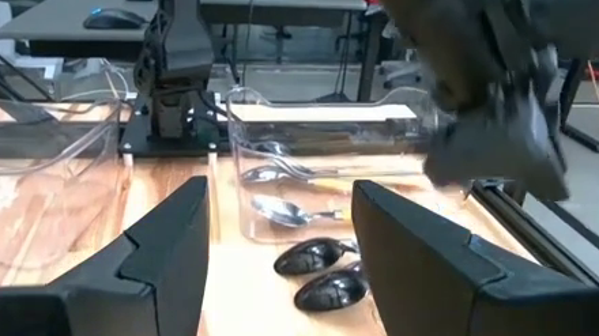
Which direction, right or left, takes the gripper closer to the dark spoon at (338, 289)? Right
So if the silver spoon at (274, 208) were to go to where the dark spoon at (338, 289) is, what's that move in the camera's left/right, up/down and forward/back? Right 0.047 meters, down 0.047 meters, back 0.093 meters
